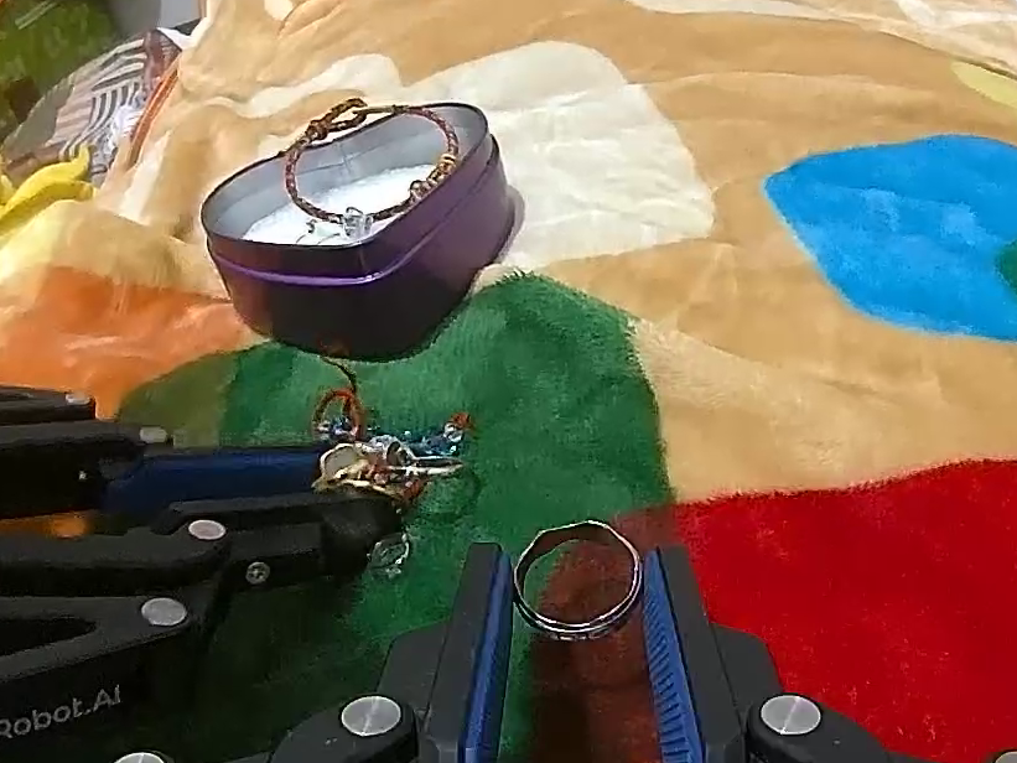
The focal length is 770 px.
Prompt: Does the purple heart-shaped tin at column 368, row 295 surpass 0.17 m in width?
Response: No

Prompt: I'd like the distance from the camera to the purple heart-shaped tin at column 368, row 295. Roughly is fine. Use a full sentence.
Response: The depth of the purple heart-shaped tin at column 368, row 295 is 19 cm.

